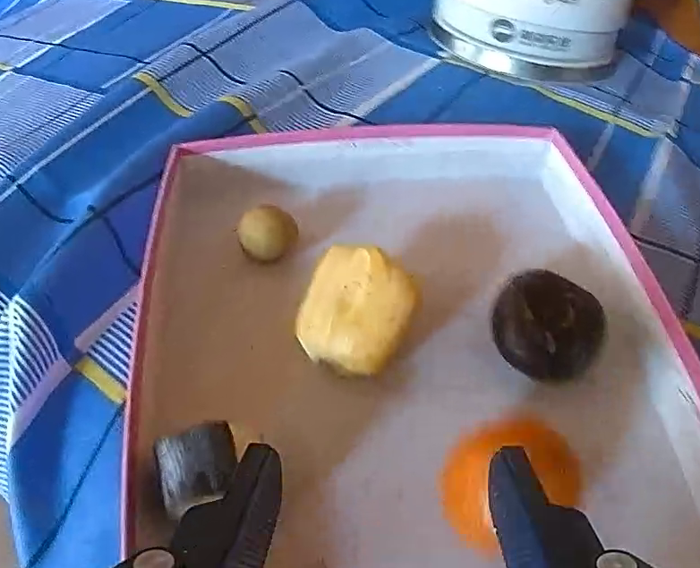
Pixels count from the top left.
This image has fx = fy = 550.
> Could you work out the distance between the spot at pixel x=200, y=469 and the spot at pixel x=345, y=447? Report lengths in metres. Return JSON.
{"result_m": 0.054}
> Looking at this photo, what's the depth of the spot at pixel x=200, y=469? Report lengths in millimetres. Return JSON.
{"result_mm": 137}
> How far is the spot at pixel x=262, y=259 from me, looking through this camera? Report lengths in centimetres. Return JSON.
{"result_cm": 22.1}
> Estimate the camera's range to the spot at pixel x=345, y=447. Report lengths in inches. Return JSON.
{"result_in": 6.9}
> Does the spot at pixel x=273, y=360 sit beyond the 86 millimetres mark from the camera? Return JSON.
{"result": true}
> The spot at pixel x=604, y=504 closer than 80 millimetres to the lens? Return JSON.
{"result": false}
